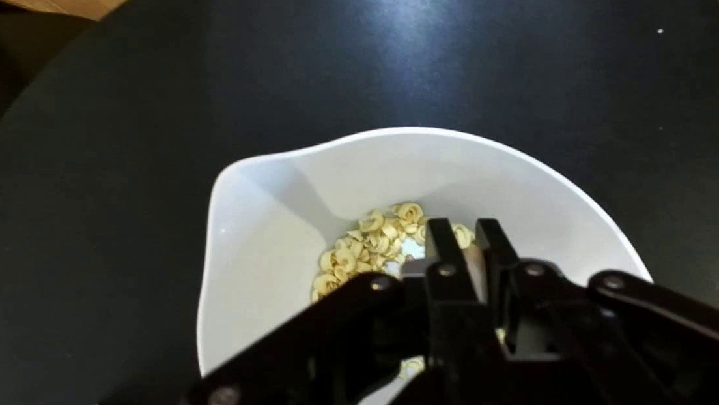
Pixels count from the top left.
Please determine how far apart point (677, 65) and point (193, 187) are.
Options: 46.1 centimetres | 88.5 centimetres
46.1 centimetres
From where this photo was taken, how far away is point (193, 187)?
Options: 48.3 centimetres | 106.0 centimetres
48.3 centimetres
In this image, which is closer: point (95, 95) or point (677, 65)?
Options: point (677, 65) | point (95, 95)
point (677, 65)
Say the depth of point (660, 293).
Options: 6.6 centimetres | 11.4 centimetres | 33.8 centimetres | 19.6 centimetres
11.4 centimetres
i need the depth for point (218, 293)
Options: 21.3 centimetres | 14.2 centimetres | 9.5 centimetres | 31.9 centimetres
31.9 centimetres
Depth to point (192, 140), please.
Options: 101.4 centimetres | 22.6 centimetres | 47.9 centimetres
47.9 centimetres
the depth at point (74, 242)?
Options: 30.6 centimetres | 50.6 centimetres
50.6 centimetres
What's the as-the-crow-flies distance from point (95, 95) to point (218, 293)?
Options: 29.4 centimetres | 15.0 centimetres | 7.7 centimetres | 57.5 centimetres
29.4 centimetres
